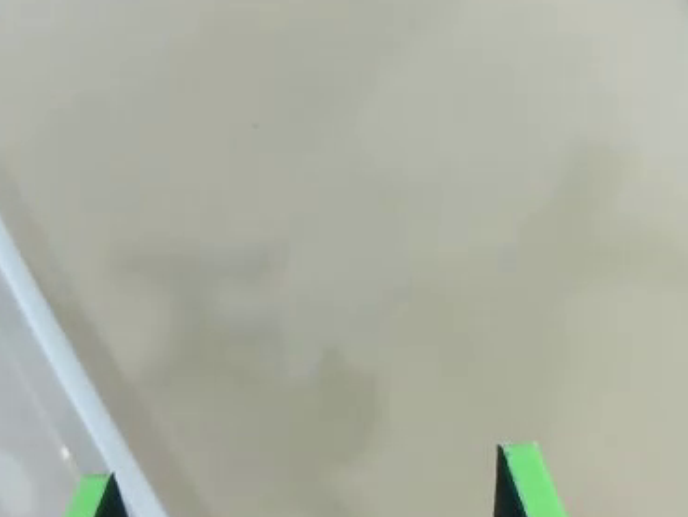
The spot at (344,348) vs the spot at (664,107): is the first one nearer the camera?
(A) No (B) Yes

B

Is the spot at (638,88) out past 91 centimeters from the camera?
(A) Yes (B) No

B

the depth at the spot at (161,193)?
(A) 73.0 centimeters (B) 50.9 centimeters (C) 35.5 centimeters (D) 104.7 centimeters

C

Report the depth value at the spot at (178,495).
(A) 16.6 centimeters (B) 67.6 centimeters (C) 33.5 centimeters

C

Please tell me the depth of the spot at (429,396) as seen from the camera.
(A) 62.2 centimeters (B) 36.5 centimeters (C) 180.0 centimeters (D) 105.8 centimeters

B

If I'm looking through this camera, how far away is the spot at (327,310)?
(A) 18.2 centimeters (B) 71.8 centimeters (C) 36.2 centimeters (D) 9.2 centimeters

C

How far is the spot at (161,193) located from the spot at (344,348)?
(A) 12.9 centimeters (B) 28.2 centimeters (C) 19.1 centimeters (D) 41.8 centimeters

A

